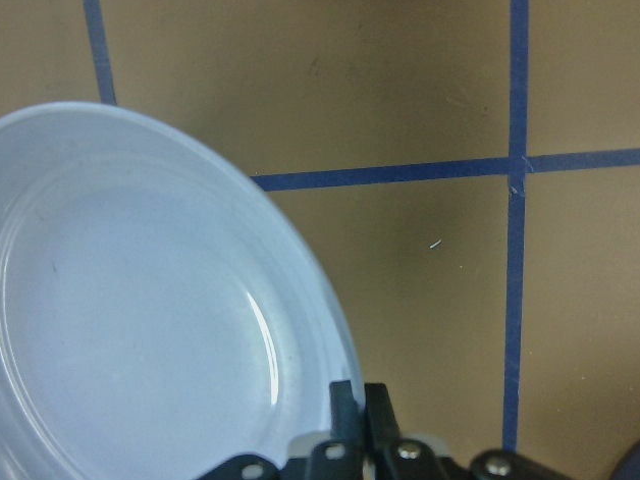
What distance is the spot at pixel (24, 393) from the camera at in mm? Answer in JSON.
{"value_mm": 199}
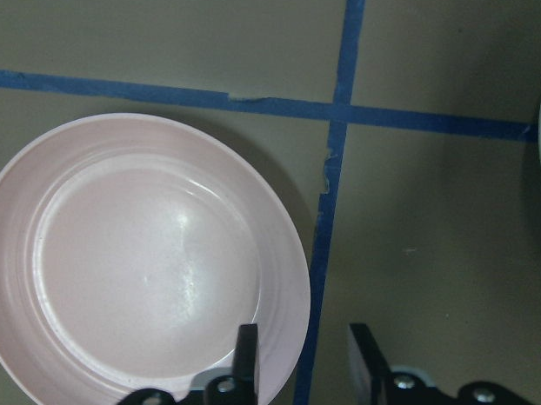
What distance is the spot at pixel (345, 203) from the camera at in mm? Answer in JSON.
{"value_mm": 235}
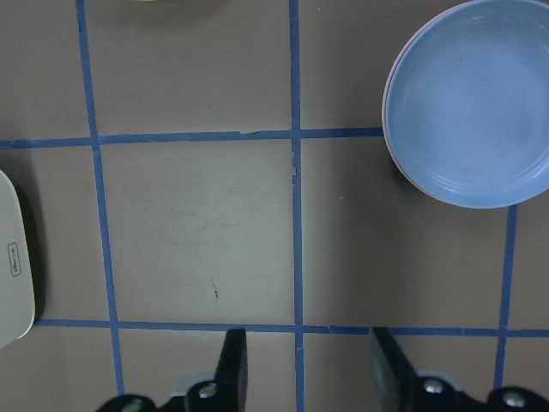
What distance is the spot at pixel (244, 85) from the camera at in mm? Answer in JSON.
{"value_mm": 446}
